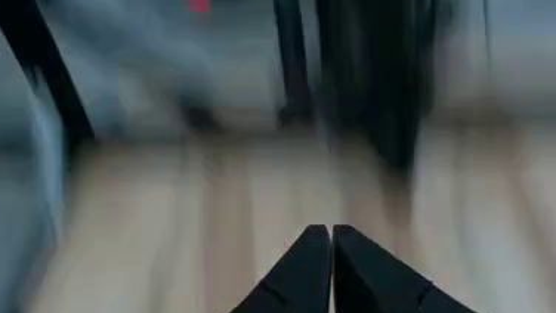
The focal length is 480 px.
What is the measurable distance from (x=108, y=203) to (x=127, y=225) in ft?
0.149

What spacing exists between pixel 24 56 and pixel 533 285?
0.562m

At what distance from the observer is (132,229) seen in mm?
514

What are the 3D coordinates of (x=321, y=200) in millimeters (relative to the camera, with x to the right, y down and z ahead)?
(47, 47, 512)

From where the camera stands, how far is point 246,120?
617mm

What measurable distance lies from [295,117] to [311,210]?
0.151m

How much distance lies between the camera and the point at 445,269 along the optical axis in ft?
1.436

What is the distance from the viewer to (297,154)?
22.26 inches

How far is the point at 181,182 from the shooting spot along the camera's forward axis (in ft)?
1.823

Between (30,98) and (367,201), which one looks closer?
(367,201)

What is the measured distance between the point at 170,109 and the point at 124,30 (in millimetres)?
118

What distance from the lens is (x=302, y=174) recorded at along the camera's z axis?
1.776 feet

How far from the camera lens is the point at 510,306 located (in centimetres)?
40.5

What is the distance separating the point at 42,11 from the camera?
19.78 inches

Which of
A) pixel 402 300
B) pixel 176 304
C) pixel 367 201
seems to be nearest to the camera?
pixel 402 300

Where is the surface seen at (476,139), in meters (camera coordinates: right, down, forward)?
(0.230, -0.019, 0.549)

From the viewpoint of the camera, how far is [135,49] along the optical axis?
1.873 ft

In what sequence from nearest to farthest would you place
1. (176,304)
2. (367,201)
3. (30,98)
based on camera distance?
(176,304) → (367,201) → (30,98)

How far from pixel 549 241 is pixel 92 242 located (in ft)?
1.497

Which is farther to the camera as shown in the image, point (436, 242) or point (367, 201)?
point (367, 201)

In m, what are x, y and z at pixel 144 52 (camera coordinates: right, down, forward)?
(-0.160, -0.124, 0.576)

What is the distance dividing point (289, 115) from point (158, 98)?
0.168 metres
